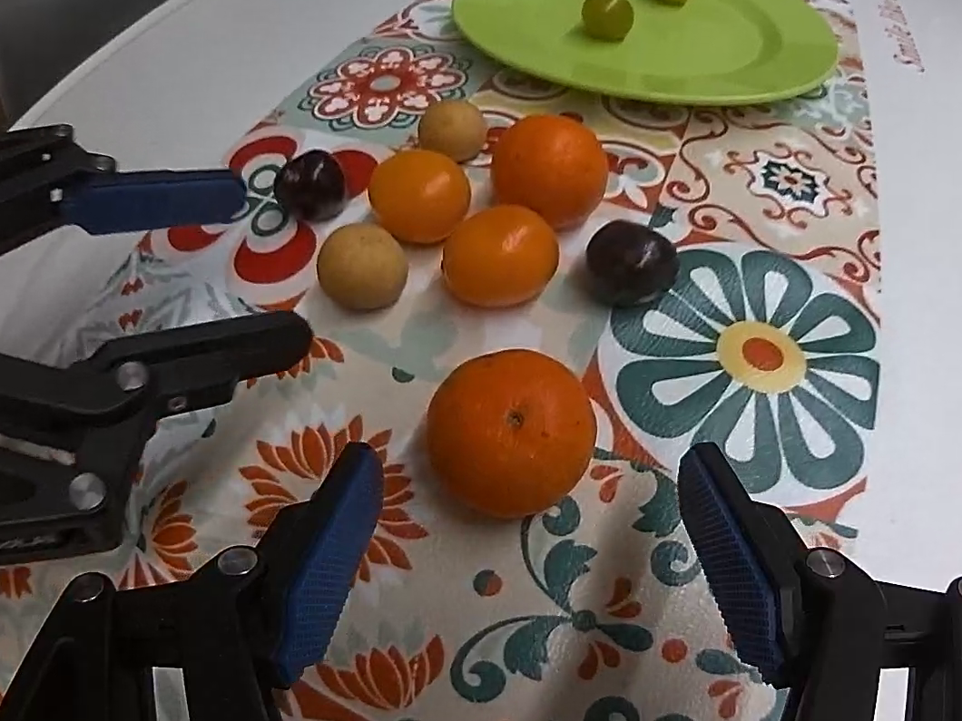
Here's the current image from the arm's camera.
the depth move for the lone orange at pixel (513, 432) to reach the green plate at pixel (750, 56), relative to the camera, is farther
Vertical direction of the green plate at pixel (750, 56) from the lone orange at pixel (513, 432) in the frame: up
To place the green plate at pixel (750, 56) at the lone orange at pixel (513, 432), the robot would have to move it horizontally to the left in the image.
